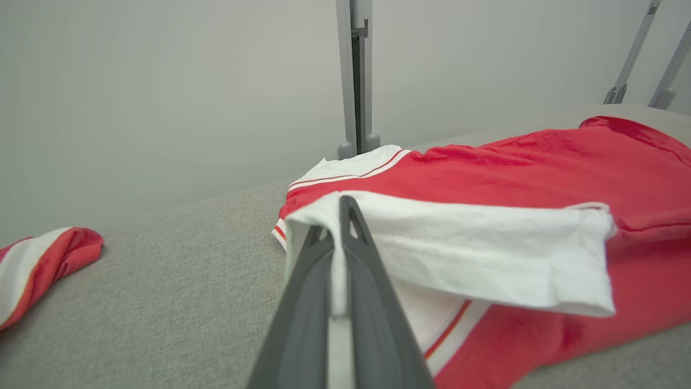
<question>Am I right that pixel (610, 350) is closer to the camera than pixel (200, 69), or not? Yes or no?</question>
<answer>Yes</answer>
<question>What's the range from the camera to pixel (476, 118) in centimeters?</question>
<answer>76.1 cm</answer>
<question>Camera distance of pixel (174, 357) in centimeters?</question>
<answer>15.4 cm</answer>
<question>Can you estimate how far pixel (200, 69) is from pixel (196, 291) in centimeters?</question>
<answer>44.1 cm</answer>
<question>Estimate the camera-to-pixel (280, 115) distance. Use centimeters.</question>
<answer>55.9 cm</answer>
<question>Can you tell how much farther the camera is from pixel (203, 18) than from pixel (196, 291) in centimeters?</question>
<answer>23.5 cm</answer>
